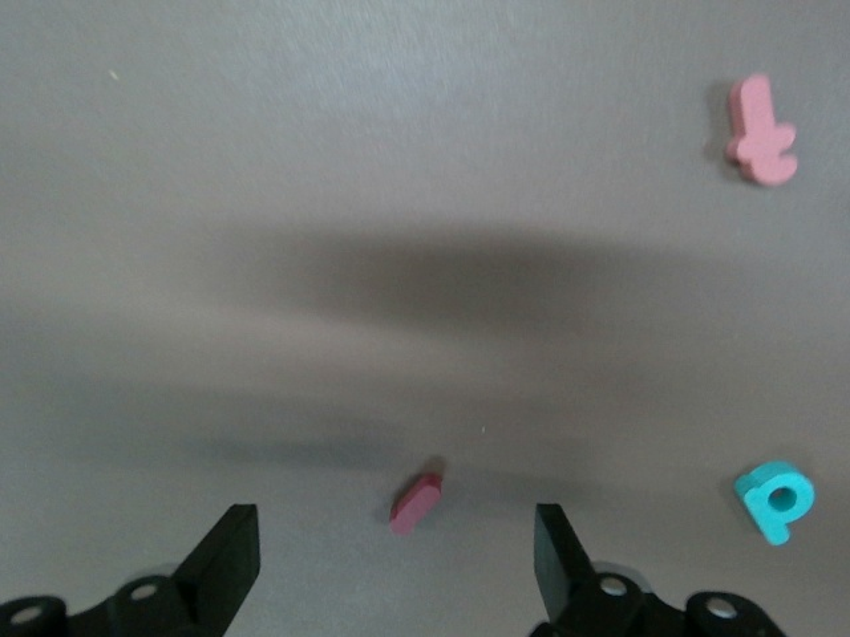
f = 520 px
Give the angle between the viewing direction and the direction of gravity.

18°

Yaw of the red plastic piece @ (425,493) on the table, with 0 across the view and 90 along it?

54°

